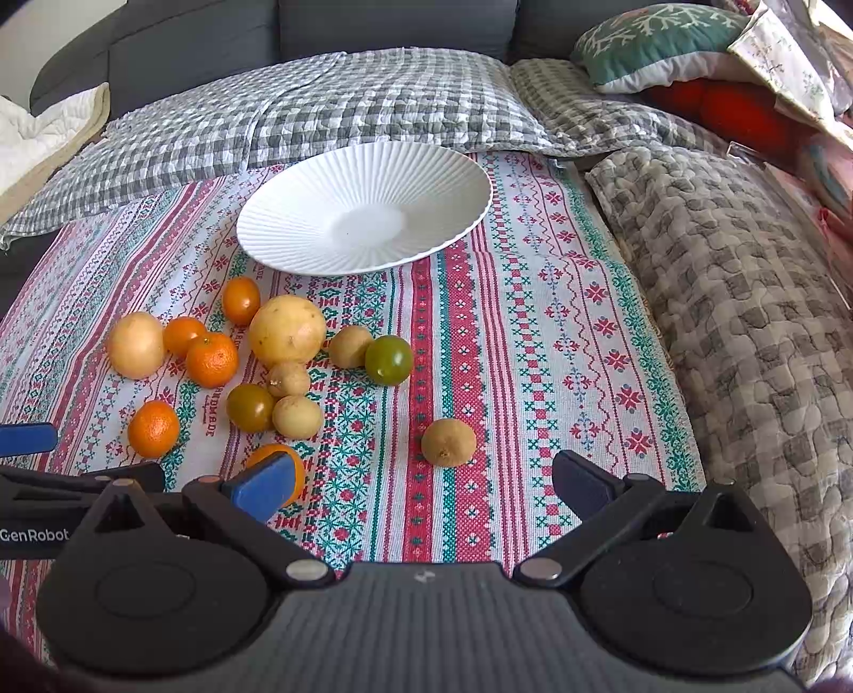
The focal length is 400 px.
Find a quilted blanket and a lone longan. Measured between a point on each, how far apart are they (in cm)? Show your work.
Quilted blanket: at (747, 319), depth: about 19.3 cm
Lone longan: at (449, 441), depth: about 19.1 cm
Difference across the image: about 20.9 cm
Depth difference = 19.3 - 19.1 = 0.2 cm
Straight-line distance = sqrt(difference across the image^2 + depth difference^2) = sqrt(20.9^2 + 0.2^2) = 20.9 cm
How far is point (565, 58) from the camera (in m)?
0.62
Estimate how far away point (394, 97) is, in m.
0.41
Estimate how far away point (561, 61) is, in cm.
61.6
